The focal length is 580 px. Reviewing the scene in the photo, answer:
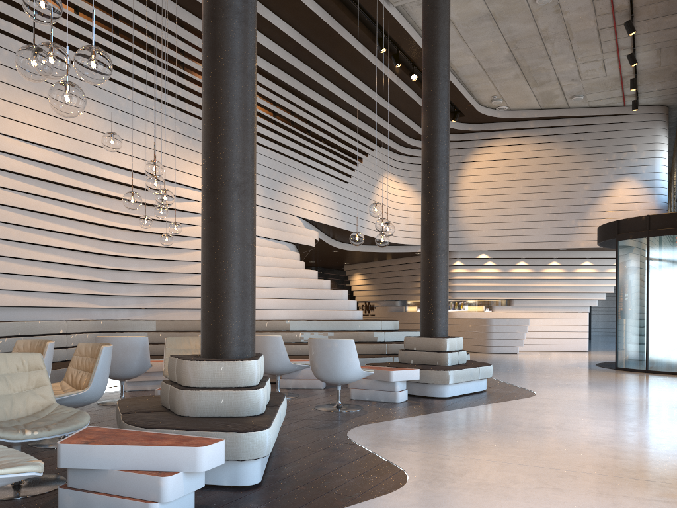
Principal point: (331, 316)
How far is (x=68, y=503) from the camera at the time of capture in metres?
2.92

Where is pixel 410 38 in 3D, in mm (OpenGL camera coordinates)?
(1403, 4985, -10417)

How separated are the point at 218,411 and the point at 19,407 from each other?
47.5 inches

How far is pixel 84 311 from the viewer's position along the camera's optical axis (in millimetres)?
8057

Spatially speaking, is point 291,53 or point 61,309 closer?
point 61,309

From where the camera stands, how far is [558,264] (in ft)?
51.3

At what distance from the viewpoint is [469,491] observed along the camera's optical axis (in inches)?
131

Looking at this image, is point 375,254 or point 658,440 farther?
point 375,254

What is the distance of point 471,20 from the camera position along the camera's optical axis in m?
10.2

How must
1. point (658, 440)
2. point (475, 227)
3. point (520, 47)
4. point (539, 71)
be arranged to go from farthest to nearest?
1. point (475, 227)
2. point (539, 71)
3. point (520, 47)
4. point (658, 440)

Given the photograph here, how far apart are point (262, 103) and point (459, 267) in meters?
7.73

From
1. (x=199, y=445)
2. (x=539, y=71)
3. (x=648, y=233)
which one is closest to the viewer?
(x=199, y=445)

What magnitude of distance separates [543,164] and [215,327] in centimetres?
1325

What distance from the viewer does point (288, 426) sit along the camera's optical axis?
5.24m

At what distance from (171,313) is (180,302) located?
0.22 meters

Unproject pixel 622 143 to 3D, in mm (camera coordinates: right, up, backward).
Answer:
(7169, 4286, -14374)

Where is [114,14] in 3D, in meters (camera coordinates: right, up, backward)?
(-2.80, 3.91, -7.53)

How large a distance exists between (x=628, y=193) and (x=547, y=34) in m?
5.42

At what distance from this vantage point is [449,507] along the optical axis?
3047 mm

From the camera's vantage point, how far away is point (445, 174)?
778cm

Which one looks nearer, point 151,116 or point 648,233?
point 151,116

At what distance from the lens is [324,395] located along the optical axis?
285 inches

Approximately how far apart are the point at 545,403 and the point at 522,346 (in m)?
10.0
